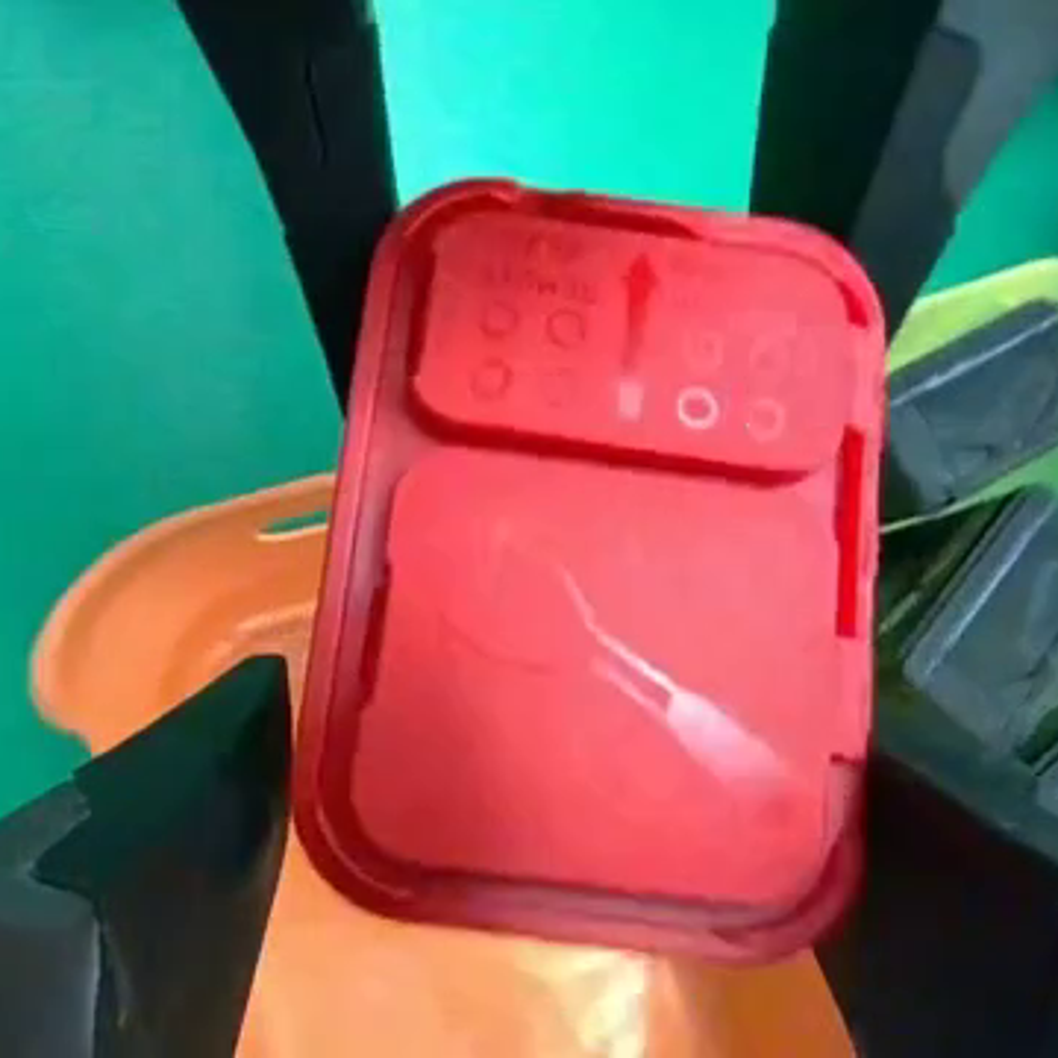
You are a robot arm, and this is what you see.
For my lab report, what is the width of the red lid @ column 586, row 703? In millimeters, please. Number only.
46
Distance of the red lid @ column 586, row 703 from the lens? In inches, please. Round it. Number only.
3
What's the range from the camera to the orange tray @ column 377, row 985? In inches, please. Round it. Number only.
10
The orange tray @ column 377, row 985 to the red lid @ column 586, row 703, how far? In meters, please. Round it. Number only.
0.20
